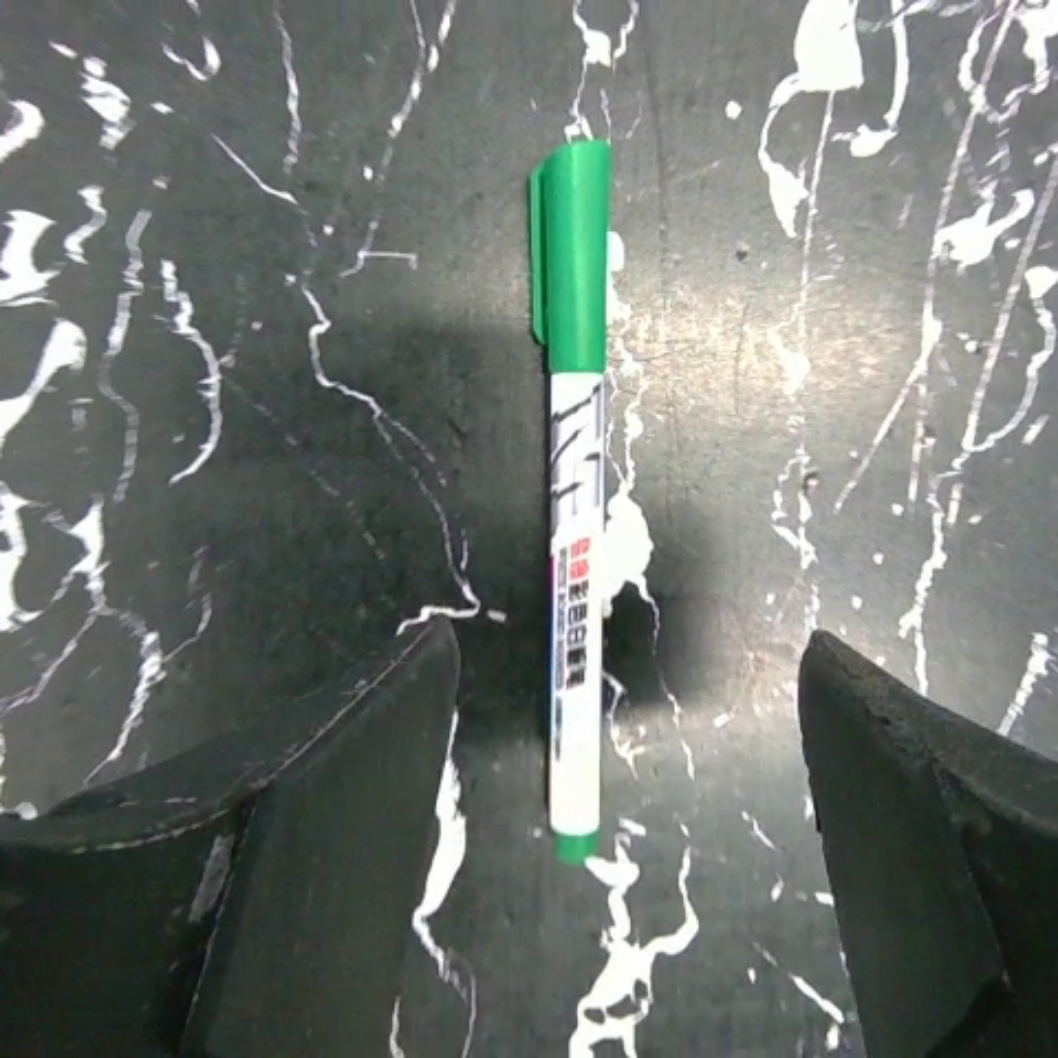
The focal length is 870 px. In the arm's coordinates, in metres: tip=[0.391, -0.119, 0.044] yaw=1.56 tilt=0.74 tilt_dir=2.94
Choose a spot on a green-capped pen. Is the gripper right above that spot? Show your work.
Green-capped pen: pixel (576, 578)
Spot straight below the gripper: (605, 614)
Gap right in the image ≈ -0.005 m
Gap up in the image ≈ 0.007 m
Image right, in the arm's axes = (cos(yaw), sin(yaw)) = (cos(1.56), sin(1.56)) = (0.011, 1.000)
Image up, in the arm's axes = (-sin(yaw), cos(yaw)) = (-1.000, 0.011)
Move = gap right × image right + gap up × image up = -0.005 × (0.011, 1.000) + 0.007 × (-1.000, 0.011) = (-0.007, -0.005) m
Goal = tip + move = (0.391, -0.119) + (-0.007, -0.005) = (0.384, -0.124) m
Distance to move = √((-0.007)² + (-0.005)²) = 0.009 m
Lined up (within 0.02 m)? 0.009 < 0.02, so yes
